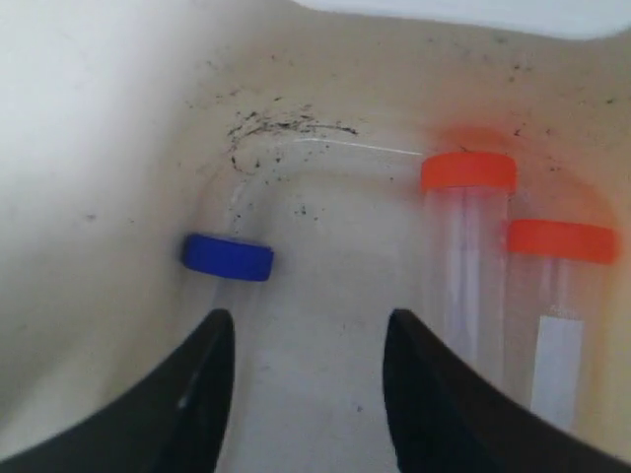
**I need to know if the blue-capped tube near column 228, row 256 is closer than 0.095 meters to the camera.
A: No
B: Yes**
A

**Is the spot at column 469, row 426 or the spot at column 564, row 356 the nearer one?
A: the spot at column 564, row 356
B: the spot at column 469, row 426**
B

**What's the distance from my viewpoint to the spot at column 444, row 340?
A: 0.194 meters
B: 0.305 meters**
A

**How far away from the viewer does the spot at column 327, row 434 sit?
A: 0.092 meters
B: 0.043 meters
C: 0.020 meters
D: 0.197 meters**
D

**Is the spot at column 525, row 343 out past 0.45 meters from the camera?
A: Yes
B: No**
B

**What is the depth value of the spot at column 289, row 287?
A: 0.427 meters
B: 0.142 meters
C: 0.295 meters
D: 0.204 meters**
D

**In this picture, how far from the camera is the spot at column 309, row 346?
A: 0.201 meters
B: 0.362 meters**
A

